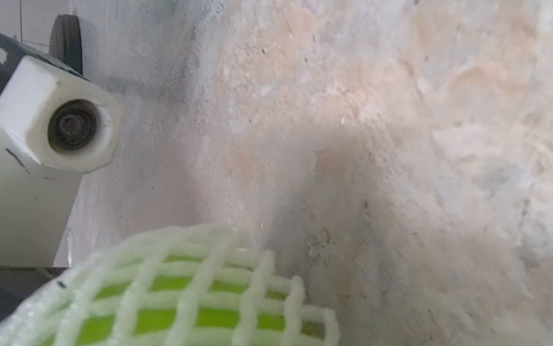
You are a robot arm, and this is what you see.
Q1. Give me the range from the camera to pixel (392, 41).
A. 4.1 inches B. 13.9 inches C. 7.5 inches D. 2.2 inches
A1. A. 4.1 inches

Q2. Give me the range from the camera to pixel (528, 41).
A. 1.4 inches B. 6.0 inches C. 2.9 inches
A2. C. 2.9 inches

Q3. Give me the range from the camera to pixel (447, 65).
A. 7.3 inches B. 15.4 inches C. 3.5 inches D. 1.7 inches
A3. C. 3.5 inches

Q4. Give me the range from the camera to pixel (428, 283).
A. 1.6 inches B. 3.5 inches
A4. B. 3.5 inches

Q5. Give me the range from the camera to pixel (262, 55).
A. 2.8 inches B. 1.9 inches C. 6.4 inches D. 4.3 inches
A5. C. 6.4 inches

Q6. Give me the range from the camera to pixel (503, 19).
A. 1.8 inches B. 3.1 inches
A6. B. 3.1 inches

